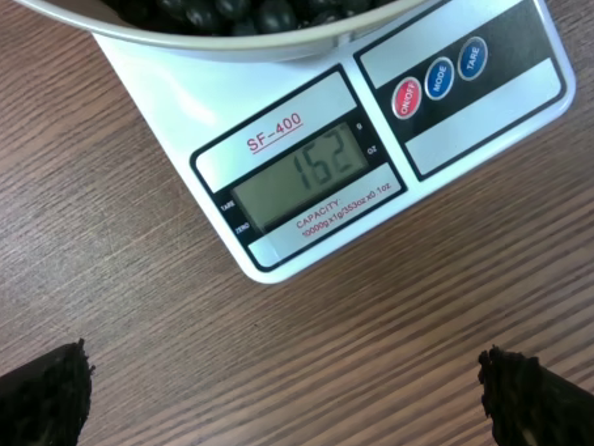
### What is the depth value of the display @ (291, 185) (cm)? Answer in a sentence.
The estimated depth of the display @ (291, 185) from the camera is 17 cm.

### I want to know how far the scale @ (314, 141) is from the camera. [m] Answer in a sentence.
Relative to the camera, the scale @ (314, 141) sits at a depth of 0.16 m.

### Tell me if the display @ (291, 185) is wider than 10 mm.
yes

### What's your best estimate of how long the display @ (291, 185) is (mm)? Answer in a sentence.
A ruler laid along the display @ (291, 185) would read about 51 mm.

